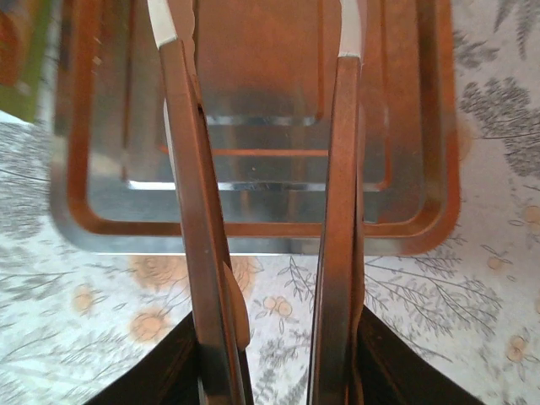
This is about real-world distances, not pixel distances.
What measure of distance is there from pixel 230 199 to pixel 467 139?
0.164 metres

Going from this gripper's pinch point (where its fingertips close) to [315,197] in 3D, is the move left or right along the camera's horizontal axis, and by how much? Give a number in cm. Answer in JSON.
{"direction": "right", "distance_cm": 2.7}

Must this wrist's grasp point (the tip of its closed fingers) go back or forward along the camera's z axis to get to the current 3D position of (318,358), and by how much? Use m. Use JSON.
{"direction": "back", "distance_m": 0.020}

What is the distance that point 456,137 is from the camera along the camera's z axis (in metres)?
0.214

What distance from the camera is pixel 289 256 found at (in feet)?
0.694

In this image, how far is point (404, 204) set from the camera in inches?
8.45

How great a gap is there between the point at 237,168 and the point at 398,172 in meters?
0.106

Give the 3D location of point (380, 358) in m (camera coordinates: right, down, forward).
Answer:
(0.023, 0.032, 0.069)

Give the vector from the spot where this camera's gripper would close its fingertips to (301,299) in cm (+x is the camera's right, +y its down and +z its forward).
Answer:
(1.7, 2.7, 11.3)

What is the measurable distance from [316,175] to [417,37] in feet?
0.397

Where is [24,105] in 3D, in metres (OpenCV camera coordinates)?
(-0.160, -0.065, 0.210)

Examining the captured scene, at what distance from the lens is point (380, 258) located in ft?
0.696

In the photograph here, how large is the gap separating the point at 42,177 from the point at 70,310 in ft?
0.289

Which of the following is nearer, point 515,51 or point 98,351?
point 98,351

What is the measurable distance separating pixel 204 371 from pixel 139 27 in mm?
232

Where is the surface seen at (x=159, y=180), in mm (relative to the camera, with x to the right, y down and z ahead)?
(-73, -17, 214)

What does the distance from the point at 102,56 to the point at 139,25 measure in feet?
0.108

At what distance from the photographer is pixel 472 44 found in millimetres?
226

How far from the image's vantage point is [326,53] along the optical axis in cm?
22.4

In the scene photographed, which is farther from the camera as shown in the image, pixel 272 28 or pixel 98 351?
pixel 272 28

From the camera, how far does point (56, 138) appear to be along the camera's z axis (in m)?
0.214

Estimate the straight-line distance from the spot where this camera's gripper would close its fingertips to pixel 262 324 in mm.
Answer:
119

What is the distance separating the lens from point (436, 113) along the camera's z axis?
216mm

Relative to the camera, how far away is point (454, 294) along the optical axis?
0.690 feet
